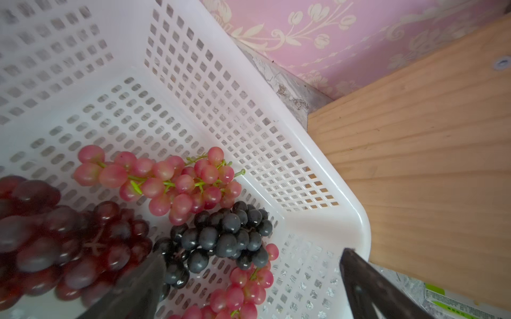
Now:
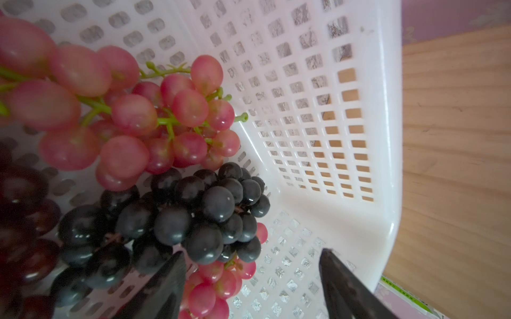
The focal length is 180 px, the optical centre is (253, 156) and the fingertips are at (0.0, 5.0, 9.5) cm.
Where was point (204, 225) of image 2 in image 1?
[224, 234]
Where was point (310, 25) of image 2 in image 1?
[255, 122]
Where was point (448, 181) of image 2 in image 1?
[386, 177]
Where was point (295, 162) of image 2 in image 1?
[283, 192]
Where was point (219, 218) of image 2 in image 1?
[231, 230]
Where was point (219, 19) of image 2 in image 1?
[217, 128]
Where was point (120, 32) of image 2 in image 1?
[173, 147]
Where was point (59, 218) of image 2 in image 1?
[151, 247]
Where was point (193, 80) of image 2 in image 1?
[209, 160]
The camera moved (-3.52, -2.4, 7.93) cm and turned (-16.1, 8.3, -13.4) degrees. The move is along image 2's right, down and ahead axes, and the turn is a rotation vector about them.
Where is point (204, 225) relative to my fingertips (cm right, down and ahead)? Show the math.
Same point in image 1: (224, 234)
Lens distortion: small
Without the rotation = (224, 234) rotated by (16.1, -8.3, 13.4) degrees = (188, 170)
Shift in y = 170 − 225 = -55 px
Pixels from centre = 170 − 156 = 14 px
Depth = (focal length × move down − pixels from centre × move ahead) / shift = (180 × (-2.4) − 14 × 7.93) / (-55) = (-432 − 111.02) / (-55) = -543.02 / (-55) = 9.9 cm
Right of the camera ≈ -2.7 cm
Down from the camera ≈ 3.5 cm
From the fingertips = (right, down, depth) − fingertips = (-2.7, 3.5, 9.9) − (0.0, 5.0, 9.5) = (-2.7, -1.5, 0.4) cm
Between the fingers? maybe
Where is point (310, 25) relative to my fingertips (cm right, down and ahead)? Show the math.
Same point in image 1: (255, 122)
Lens distortion: small
Without the rotation = (255, 122) rotated by (16.1, -8.3, 13.4) degrees = (243, 63)
Shift in x = 243 − 310 = -67 px
Pixels from centre = 243 − 253 = -10 px
Depth = (focal length × move right − pixels from centre × move ahead) / shift = (180 × (-3.52) − (-10) × 7.93) / (-67) = (-633.6 − (-79.3)) / (-67) = -554.3 / (-67) = 8.3 cm
Right of the camera ≈ 2.6 cm
Down from the camera ≈ -5.7 cm
From the fingertips = (right, down, depth) − fingertips = (2.6, -5.7, 8.3) − (0.0, 5.0, 9.5) = (2.6, -10.7, -1.2) cm
Between the fingers? no
